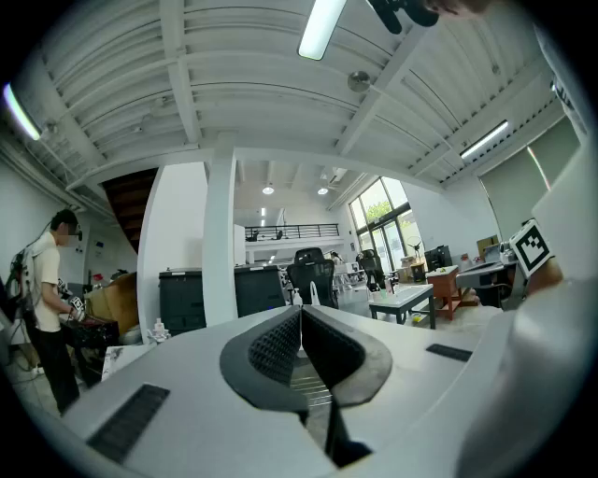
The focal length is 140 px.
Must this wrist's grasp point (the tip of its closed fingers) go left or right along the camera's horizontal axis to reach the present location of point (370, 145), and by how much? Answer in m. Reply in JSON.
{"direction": "right", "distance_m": 1.134}

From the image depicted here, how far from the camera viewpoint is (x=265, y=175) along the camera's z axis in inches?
269.92

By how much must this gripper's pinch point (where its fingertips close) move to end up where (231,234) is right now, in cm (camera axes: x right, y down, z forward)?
(-64.8, -8.3, 113.5)

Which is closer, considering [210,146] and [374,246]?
[210,146]

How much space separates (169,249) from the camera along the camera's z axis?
1.372 metres

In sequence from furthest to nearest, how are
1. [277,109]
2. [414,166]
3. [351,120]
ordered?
[414,166] > [351,120] > [277,109]

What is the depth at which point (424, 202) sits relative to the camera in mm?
3799

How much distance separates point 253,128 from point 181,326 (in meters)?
2.311

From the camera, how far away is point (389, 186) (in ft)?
17.995

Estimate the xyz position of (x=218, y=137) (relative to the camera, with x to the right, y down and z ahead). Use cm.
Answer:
(-97.2, -120.0, 133.8)

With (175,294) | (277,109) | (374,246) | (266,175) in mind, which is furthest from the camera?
(266,175)

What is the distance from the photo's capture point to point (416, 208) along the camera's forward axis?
4.152m

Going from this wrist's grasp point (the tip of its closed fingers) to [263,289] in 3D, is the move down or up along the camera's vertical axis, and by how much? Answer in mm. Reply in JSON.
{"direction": "down", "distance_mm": 476}

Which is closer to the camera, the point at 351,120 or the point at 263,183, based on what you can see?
the point at 351,120

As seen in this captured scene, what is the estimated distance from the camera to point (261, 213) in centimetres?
703.8

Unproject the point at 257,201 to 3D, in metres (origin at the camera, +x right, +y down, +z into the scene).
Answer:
(-2.195, -1.915, 7.046)

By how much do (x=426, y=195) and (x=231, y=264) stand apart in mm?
5736

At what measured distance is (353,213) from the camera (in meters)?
7.405

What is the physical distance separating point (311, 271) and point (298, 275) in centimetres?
15.5

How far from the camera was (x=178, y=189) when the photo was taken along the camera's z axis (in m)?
1.565

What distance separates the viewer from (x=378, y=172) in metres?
2.242

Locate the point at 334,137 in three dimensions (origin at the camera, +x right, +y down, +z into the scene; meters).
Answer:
(0.509, -1.449, 1.755)

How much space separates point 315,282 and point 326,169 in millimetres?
6027

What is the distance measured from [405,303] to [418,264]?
3.904 metres

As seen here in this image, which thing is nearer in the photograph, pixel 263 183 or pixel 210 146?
pixel 210 146

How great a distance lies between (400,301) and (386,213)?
5.729 meters

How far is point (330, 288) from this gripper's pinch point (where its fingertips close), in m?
1.572
